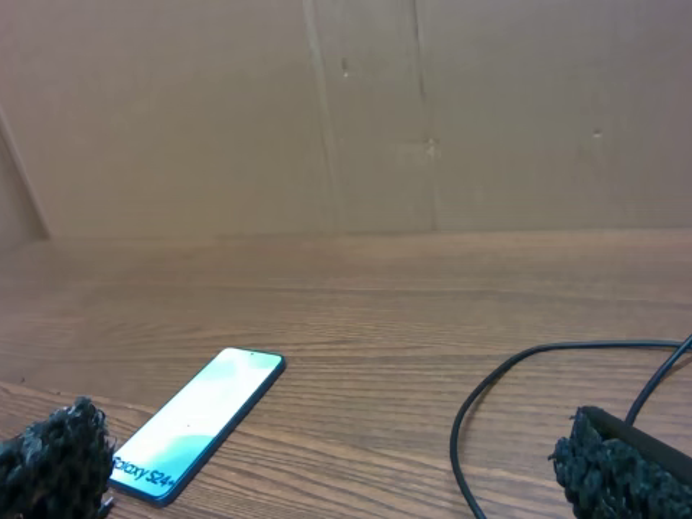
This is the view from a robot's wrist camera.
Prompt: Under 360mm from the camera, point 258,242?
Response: nope

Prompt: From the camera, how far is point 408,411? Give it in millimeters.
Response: 352mm

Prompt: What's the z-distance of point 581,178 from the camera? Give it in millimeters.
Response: 547mm

